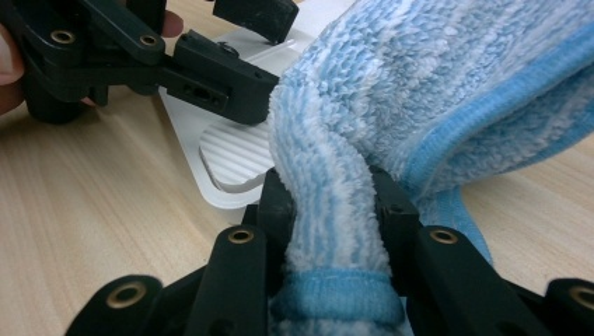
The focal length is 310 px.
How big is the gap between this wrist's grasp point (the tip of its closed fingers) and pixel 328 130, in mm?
33

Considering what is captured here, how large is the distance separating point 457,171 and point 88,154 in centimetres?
17.6

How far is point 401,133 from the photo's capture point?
0.093 meters

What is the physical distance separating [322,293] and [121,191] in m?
0.125

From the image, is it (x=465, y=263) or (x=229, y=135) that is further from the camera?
(x=229, y=135)

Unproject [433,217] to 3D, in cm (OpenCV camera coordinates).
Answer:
(4.4, 1.6, 9.7)

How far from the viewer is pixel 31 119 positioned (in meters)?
0.185

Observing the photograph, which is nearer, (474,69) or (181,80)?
(474,69)

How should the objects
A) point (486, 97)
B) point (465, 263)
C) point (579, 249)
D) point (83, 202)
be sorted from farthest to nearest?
1. point (83, 202)
2. point (579, 249)
3. point (486, 97)
4. point (465, 263)

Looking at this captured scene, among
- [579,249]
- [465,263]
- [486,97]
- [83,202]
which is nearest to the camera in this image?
[465,263]

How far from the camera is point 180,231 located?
5.14 inches

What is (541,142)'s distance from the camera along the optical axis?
0.085 metres

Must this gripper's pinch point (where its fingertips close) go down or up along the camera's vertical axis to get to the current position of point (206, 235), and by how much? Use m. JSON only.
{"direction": "down", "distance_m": 0.022}

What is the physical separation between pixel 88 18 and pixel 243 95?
0.055 metres

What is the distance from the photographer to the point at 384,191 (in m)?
0.083

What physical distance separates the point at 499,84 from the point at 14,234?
0.200 m

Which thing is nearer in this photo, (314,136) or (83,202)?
(314,136)

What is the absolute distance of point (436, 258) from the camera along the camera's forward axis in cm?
6.2

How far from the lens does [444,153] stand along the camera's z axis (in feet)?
0.286

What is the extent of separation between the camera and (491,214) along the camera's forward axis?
0.118m

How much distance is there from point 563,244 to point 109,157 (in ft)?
0.669

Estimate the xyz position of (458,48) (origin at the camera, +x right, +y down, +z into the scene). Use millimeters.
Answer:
(45, -33, 83)

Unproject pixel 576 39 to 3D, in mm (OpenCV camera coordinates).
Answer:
(63, -29, 69)

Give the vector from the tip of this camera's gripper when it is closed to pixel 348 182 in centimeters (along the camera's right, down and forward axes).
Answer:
(0.4, -0.3, -3.7)

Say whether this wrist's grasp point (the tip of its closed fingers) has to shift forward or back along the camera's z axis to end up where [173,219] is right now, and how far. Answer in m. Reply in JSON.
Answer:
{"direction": "forward", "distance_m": 0.022}

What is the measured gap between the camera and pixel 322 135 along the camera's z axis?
0.267 ft
